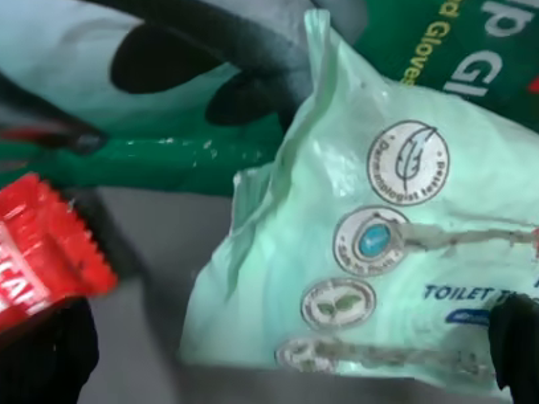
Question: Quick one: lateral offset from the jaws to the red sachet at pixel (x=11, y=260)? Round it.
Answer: left 6 centimeters

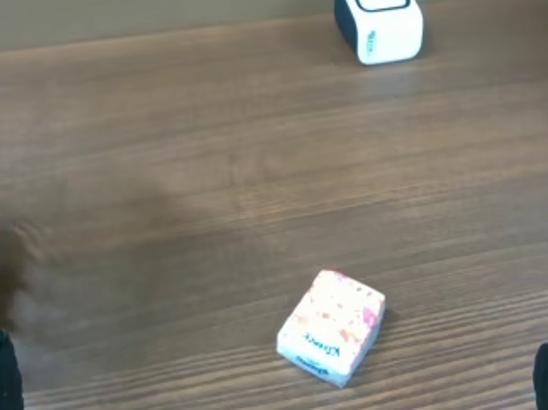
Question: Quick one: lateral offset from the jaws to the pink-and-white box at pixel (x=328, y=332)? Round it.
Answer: right 3 centimeters

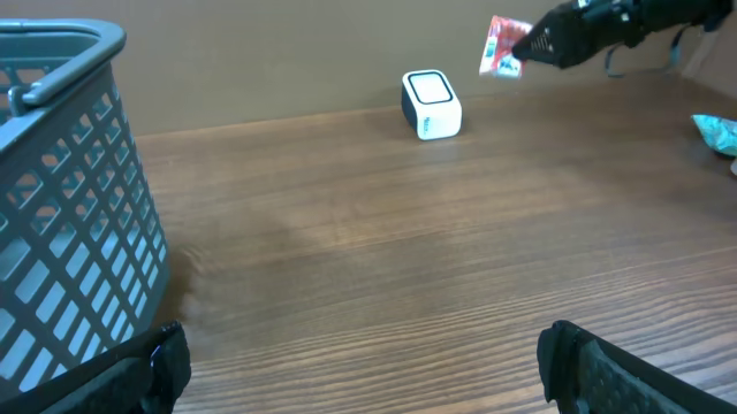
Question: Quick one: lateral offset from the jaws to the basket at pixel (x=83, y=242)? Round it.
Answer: left 21 centimeters

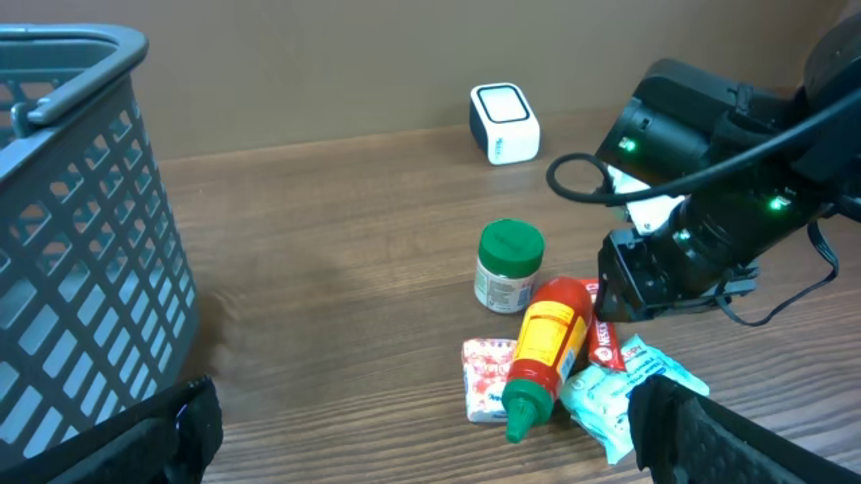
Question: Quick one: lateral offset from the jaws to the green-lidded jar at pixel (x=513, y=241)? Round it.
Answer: right 8 centimeters

